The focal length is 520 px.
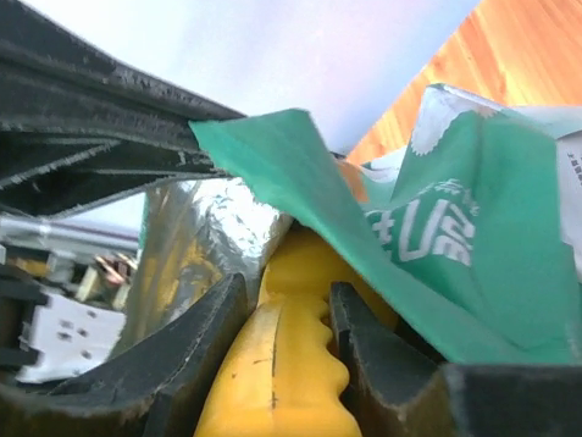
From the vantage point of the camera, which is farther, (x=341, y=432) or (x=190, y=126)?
(x=190, y=126)

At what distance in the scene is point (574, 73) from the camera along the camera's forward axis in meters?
0.420

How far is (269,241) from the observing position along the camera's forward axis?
13.4 cm

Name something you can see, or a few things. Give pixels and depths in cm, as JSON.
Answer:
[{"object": "yellow scoop", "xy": [284, 420], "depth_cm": 6.7}]

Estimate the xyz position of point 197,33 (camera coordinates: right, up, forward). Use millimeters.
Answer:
(-103, 203, 580)

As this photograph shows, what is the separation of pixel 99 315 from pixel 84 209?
30.8 cm

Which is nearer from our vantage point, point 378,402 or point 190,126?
point 378,402

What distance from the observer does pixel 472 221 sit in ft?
0.493

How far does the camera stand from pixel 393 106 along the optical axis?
25.29 inches

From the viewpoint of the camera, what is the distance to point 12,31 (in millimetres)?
124

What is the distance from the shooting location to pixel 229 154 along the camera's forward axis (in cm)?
12.6

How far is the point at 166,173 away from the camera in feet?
0.515

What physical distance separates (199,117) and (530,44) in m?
0.430

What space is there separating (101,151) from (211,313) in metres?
0.068

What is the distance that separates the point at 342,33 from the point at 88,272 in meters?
0.490

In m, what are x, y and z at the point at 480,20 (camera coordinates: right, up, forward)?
(0.196, 0.205, 0.535)

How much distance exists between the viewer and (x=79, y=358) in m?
0.428

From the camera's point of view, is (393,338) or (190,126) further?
(190,126)
